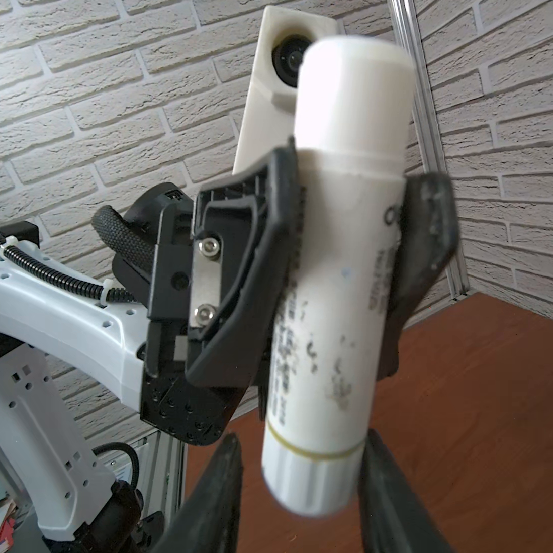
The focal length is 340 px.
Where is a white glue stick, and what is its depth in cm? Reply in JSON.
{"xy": [357, 76], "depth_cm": 5.7}
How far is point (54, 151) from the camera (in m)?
0.59
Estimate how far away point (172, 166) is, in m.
0.64
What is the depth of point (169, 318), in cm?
12.3
